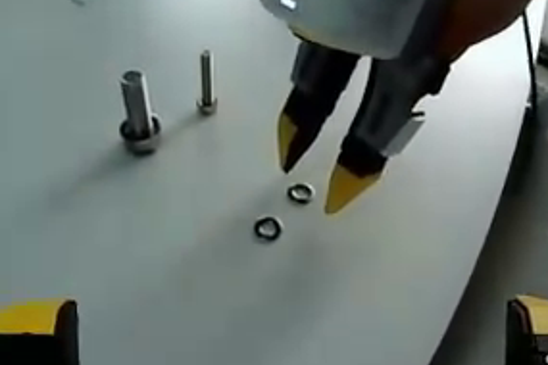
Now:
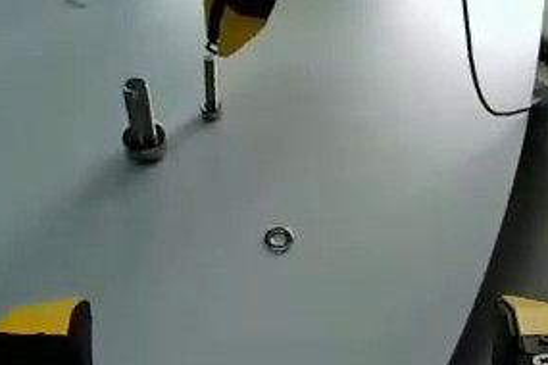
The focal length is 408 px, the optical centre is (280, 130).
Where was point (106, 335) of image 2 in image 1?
[95, 319]
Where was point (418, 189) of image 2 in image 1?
[408, 186]
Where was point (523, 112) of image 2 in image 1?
[518, 113]
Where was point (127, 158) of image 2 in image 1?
[124, 149]
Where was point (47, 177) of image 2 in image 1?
[45, 167]
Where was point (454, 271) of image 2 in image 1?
[442, 268]
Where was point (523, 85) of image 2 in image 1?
[518, 86]
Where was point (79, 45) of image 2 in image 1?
[81, 42]
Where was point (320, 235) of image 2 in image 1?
[309, 227]
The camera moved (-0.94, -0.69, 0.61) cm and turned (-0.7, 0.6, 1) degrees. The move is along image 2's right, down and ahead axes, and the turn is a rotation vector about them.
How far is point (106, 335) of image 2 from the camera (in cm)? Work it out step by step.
In image 1: (95, 319)
Lens distortion: too large to triangulate
Depth by eye ≈ 20.0 cm
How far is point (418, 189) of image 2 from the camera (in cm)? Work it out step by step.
In image 1: (408, 186)
Lens distortion: too large to triangulate
Depth by eye ≈ 31.2 cm
